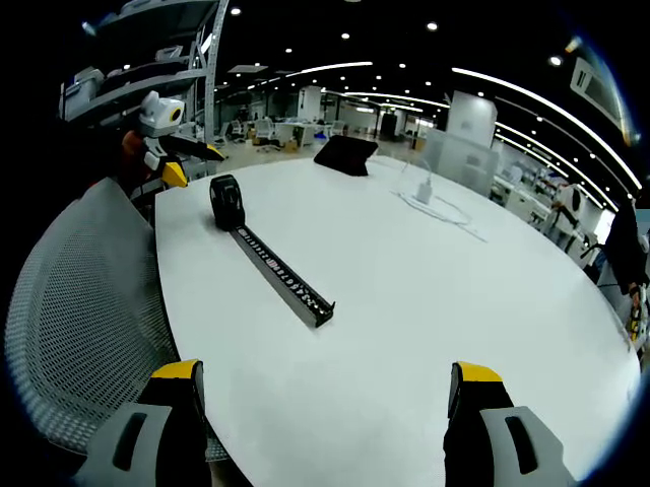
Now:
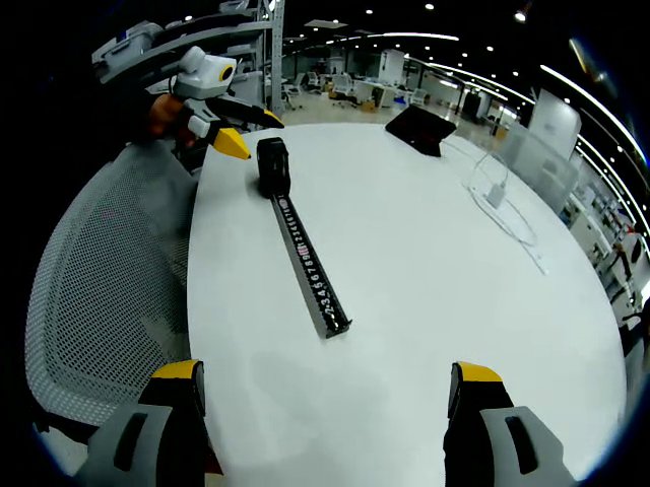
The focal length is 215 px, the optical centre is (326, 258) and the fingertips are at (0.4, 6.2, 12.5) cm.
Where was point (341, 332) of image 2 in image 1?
[328, 318]
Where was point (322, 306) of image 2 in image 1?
[304, 301]
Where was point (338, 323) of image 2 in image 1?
[322, 310]
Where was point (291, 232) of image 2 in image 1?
[257, 252]
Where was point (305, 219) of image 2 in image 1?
[266, 241]
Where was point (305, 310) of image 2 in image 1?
[288, 310]
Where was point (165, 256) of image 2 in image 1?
[135, 286]
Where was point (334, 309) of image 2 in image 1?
[315, 301]
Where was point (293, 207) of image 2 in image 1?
[252, 233]
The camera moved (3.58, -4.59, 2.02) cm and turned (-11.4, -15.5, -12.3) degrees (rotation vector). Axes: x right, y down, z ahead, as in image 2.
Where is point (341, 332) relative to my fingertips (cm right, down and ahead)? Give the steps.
Same point in image 1: (328, 318)
Lens distortion: small
Corrected for the turn = (328, 318) rotated by (11.4, 15.5, 12.3) degrees = (378, 280)
Shift in y = 280 − 332 = -52 px
Pixels from centre = 280 − 258 = 22 px
Depth = (focal length × move down − pixels from centre × move ahead) ÷ shift = (215 × (-4.59) − 22 × 2.02) ÷ (-52) = (-986.85 − 44.44) ÷ (-52) = -1031.29 ÷ (-52) = 19.8 cm
Right of the camera ≈ 1.4 cm
Down from the camera ≈ 7.1 cm
Offset = (right, down, depth) − fingertips = (1.4, 7.1, 19.8) − (0.4, 6.2, 12.5) = (1.0, 0.9, 7.3) cm
Between the fingers? no
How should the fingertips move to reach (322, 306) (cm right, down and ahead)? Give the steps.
Same point in image 1: (304, 301)
Lens distortion: small
Corrected for the turn = (304, 301) rotated by (11.4, 15.5, 12.3) degrees = (358, 258)
Shift in y = 258 − 306 = -48 px
Pixels from centre = 258 − 258 = 0 px
Depth = (focal length × move down − pixels from centre × move ahead) ÷ shift = (215 × (-4.59) − 0 × 2.02) ÷ (-48) = (-986.85 − 0) ÷ (-48) = -986.85 ÷ (-48) = 20.6 cm
Right of the camera = (x − centre x) × depth ÷ focal length = (322 − 326) × 20.6 ÷ 215 = -0.4 cm
Down from the camera = (y − centre y) × depth ÷ focal length = (306 − 258) × 20.6 ÷ 215 = 4.6 cm
Offset = (right, down, depth) − fingertips = (-0.4, 4.6, 20.6) − (0.4, 6.2, 12.5) = (-0.8, -1.6, 8.1) cm
Between the fingers? no
